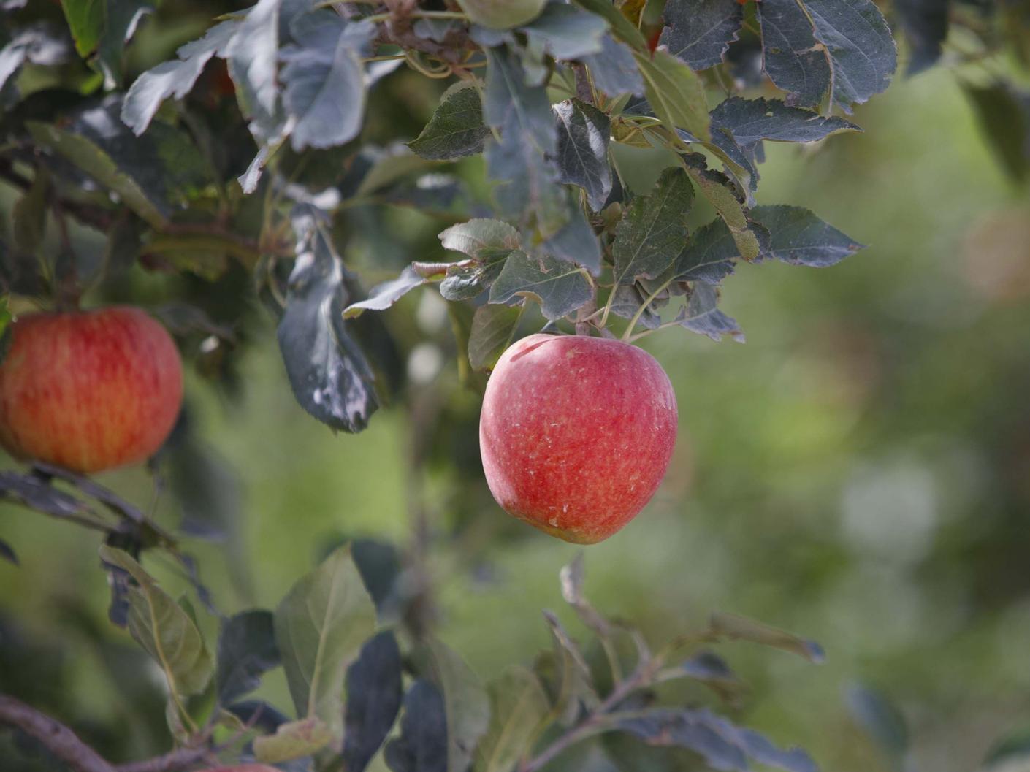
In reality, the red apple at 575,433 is 7.2 centimetres wide.
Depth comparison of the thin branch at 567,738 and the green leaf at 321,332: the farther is the thin branch.
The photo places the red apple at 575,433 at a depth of 67.9 centimetres.
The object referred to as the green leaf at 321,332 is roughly 8.7 centimetres long.
